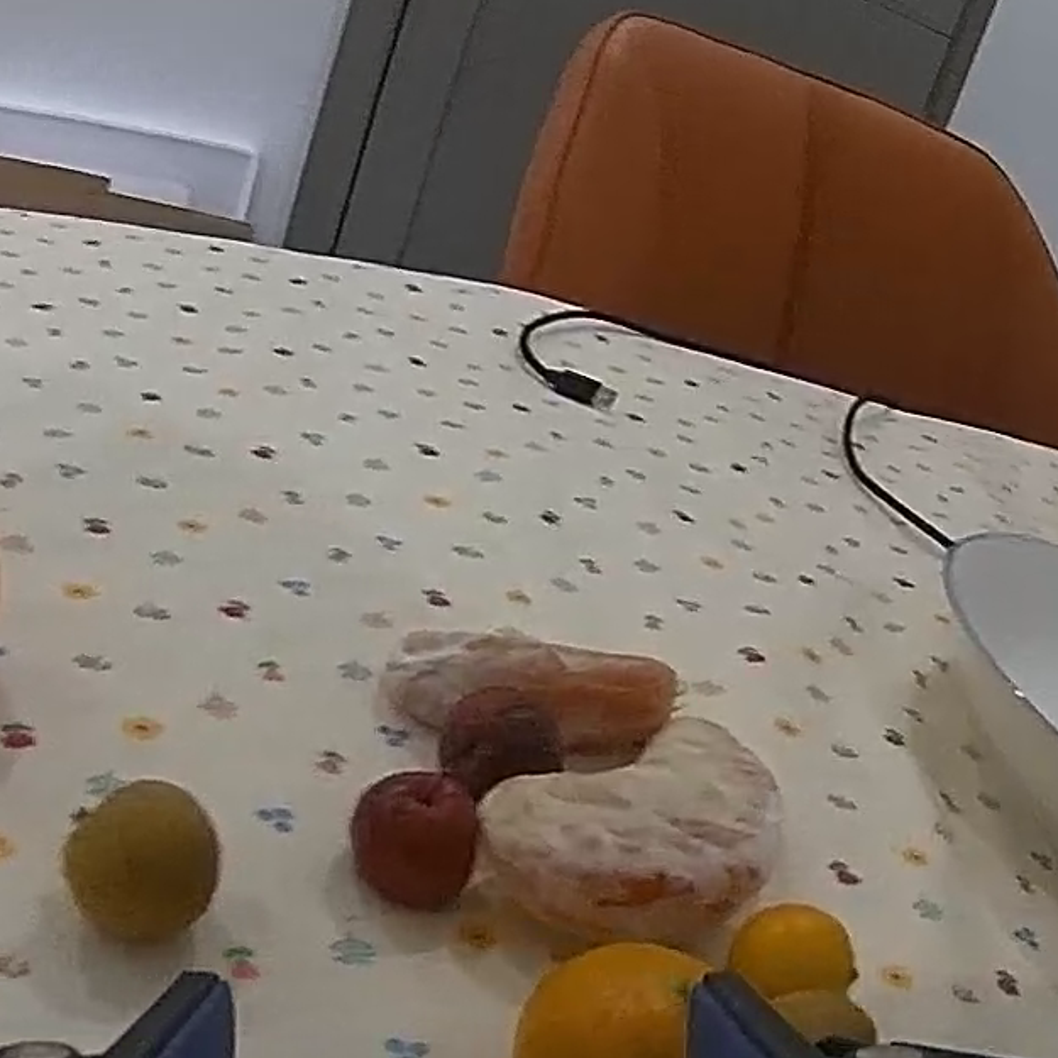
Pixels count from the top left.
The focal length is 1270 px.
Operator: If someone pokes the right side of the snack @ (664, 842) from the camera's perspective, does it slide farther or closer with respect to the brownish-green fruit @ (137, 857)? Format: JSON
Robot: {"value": "closer"}
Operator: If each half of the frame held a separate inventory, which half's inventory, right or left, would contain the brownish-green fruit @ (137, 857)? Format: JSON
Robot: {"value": "left"}
